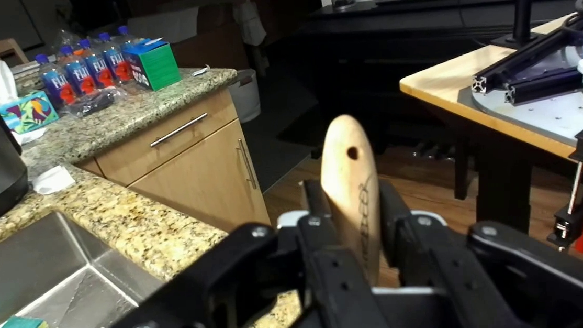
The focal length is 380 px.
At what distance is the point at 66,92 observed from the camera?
46.35 inches

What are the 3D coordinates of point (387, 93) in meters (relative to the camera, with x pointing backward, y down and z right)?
(-1.823, -0.333, 0.447)

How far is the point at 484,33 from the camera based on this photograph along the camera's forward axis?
1.319 metres

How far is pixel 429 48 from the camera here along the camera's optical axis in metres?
1.484

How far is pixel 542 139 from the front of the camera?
0.503 metres

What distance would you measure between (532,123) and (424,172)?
148.3cm

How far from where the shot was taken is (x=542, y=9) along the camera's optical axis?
114.5 centimetres

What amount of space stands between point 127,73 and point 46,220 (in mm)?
781

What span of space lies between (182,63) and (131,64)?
1.739 meters

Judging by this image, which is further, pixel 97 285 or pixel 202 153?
pixel 202 153

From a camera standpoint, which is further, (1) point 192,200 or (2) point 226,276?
(1) point 192,200

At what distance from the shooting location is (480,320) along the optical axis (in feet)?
0.250

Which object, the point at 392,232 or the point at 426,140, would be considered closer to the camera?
the point at 392,232

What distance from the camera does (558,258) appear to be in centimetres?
11.0

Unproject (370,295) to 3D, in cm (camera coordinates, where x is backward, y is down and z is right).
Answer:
(-8.6, 2.9, 1.8)

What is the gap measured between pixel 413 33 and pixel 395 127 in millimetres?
709

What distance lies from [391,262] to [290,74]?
3685 mm

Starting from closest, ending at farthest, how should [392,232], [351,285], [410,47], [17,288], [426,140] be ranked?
[351,285]
[392,232]
[17,288]
[410,47]
[426,140]

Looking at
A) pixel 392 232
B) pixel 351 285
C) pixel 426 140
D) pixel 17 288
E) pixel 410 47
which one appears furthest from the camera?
pixel 426 140

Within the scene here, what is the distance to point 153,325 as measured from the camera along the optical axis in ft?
0.270

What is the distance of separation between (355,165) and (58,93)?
1.275m

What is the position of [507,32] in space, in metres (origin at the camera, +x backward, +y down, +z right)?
(-1.260, -0.422, 0.692)

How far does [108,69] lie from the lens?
126.9 centimetres
